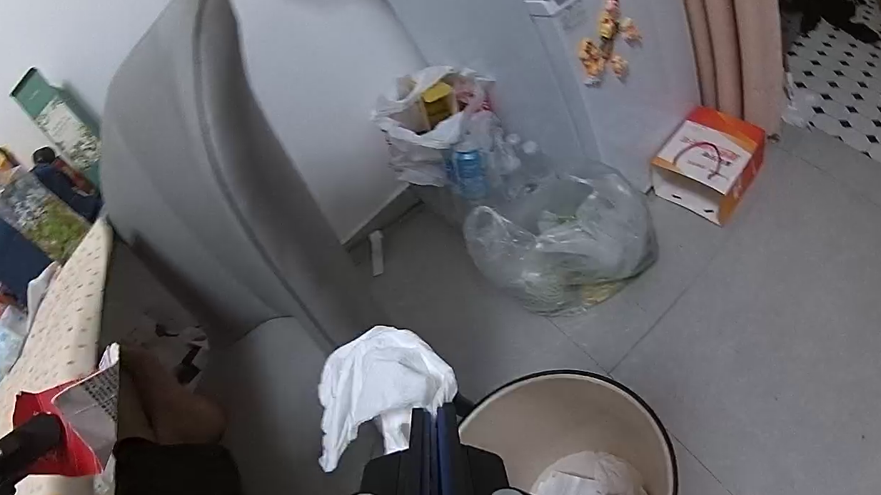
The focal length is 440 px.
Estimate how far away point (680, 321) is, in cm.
77.8
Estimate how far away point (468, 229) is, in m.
0.857
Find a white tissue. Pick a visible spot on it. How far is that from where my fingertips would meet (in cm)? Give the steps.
Where the fingertips would meet: pixel (430, 426), depth ≈ 12.9 cm
White tissue: pixel (388, 371), depth ≈ 13.6 cm
Ahead = object depth − fingertip depth = 13.6 − 12.9 = 0.7 cm
Right of the fingertips ≈ -1.3 cm
Down from the fingertips ≈ -1.6 cm
Straight-line distance = √(ahead² + right² + down²) = √(0.7² + (-1.3)² + (-1.6)²) = 2.2 cm
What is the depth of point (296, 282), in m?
0.336
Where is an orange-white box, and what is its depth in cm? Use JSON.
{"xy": [713, 155], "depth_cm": 79.7}
